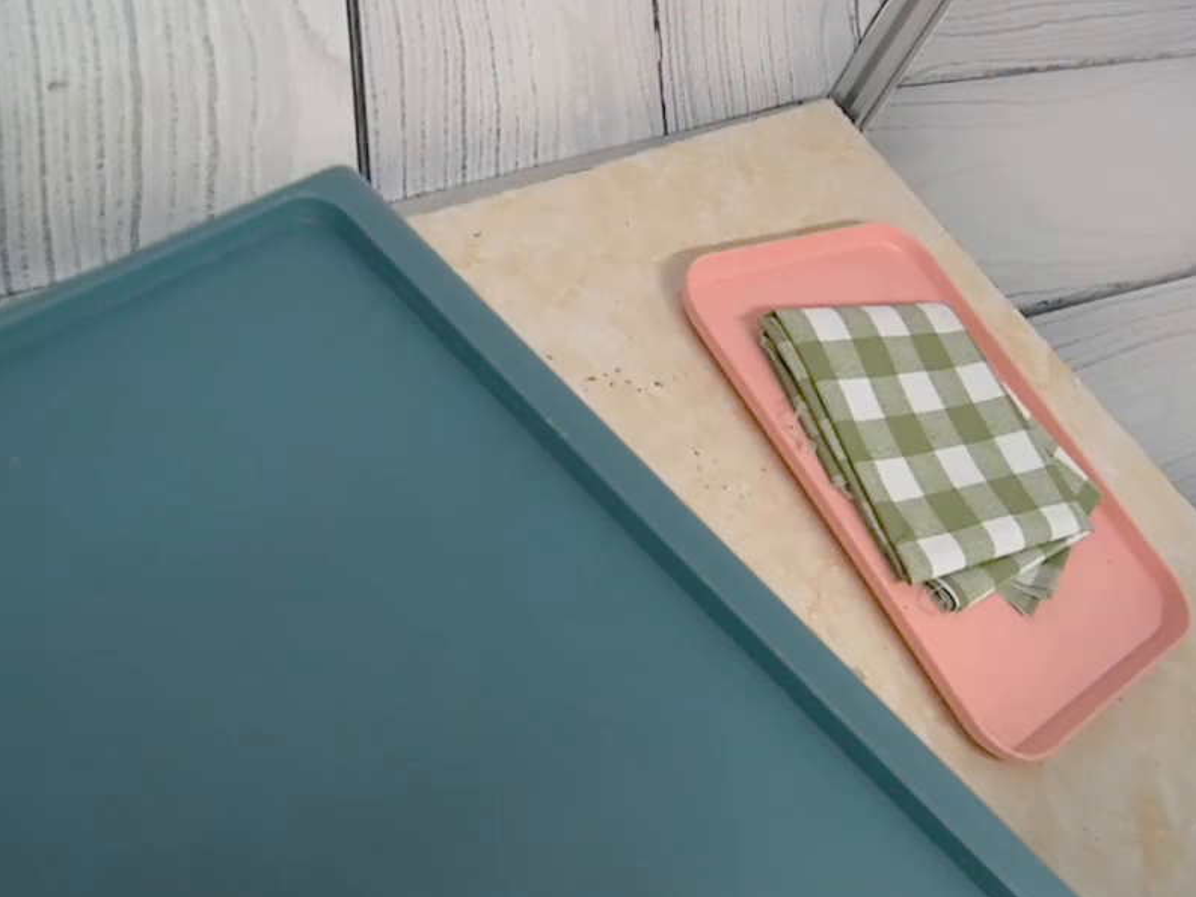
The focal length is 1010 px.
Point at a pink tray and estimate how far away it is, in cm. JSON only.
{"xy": [1033, 671], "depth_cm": 52.2}
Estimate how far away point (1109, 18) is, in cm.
65.8
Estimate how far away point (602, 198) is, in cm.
56.3
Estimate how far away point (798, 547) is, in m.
0.496
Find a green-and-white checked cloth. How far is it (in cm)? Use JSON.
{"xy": [973, 496], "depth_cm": 54.9}
